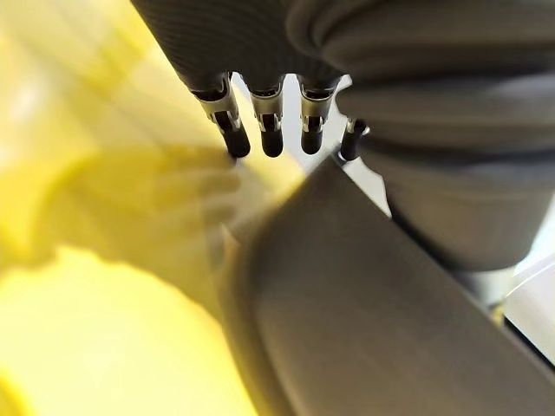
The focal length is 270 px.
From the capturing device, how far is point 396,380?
85mm

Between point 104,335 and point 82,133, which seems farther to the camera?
point 82,133

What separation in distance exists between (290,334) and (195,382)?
52 mm

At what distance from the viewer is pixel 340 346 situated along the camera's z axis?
94 mm

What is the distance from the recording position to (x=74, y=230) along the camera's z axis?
0.394 feet

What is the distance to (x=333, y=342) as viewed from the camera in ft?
0.314

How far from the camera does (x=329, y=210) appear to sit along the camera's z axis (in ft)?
0.343

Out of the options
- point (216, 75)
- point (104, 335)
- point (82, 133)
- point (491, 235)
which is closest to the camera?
point (491, 235)

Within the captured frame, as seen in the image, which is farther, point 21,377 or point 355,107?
point 21,377

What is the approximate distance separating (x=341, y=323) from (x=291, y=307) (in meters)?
0.021

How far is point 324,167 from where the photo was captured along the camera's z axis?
4.62 inches

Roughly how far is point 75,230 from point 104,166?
3.9 centimetres

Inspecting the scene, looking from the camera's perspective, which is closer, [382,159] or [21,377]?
[382,159]

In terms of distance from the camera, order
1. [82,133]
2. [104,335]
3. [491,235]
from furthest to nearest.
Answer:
[82,133] → [104,335] → [491,235]

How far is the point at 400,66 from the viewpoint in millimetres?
49

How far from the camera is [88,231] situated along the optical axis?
0.397 feet

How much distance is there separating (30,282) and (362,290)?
13.5 cm

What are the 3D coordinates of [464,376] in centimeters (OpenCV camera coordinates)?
(5.0, 4.2, 7.5)

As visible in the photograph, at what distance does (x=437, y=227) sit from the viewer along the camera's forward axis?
0.218 feet

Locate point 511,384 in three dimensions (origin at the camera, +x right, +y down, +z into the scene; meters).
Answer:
(0.058, 0.041, 0.069)

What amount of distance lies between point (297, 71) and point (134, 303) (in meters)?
0.113

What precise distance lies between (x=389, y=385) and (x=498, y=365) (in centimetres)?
3.1

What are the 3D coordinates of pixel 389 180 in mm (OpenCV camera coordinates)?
(26, -10, 66)
